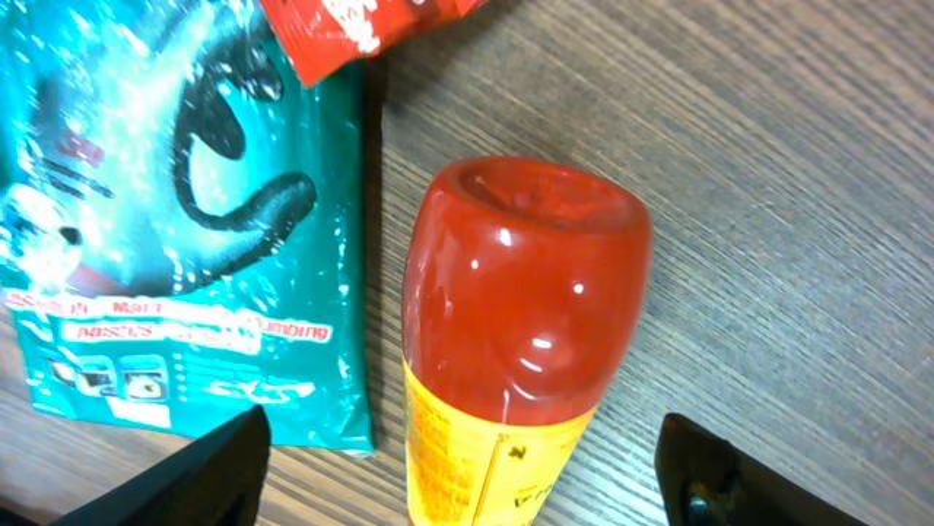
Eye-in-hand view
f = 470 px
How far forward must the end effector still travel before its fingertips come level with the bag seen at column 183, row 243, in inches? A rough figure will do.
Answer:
3 in more.
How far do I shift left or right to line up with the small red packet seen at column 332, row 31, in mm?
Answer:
Around 32 mm to the left.
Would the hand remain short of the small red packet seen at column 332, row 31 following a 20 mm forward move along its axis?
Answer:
Yes.
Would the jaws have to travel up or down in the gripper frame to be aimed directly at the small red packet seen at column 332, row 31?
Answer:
You'd move up.
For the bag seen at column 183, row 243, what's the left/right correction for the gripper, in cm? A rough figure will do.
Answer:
Something like 9 cm to the left.
